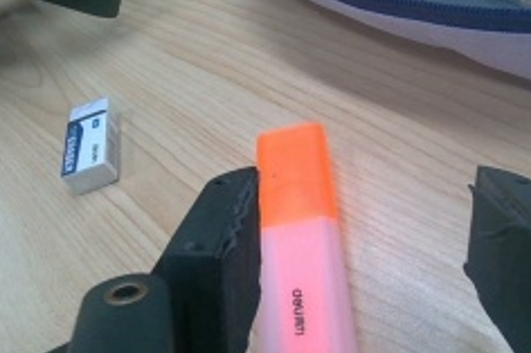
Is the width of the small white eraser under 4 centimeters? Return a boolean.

True

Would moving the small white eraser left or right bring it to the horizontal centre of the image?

Right

